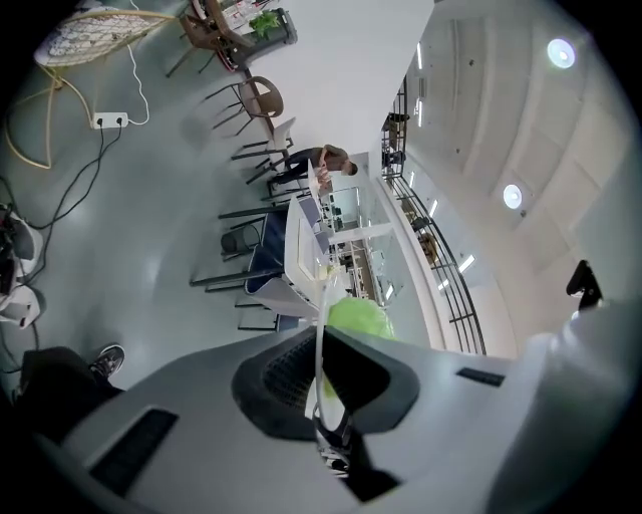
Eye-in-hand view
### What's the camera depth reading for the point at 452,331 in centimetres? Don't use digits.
Two hundred seventeen centimetres.

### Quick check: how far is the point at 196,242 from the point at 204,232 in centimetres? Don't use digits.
Twelve centimetres.

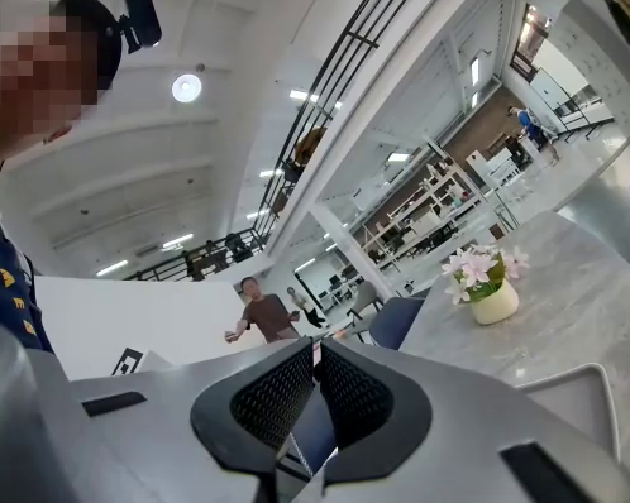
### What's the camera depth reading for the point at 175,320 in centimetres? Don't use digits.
Two hundred nineteen centimetres.

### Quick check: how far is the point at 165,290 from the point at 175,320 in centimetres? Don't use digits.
Forty-eight centimetres.

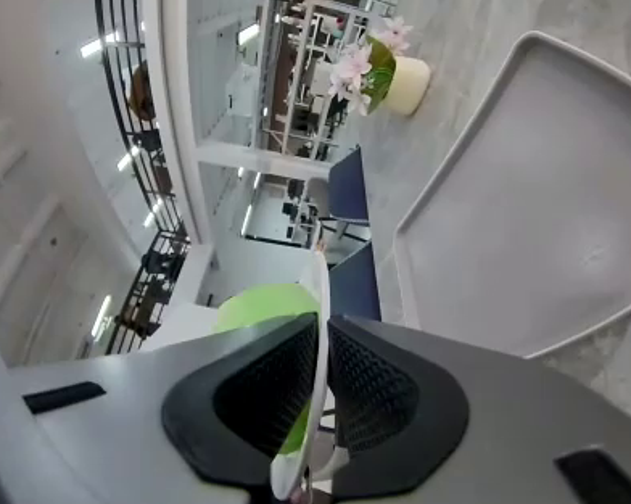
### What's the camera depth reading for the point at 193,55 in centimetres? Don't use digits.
One hundred ninety-eight centimetres.

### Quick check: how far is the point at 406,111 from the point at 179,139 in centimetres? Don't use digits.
Three hundred twenty-seven centimetres.

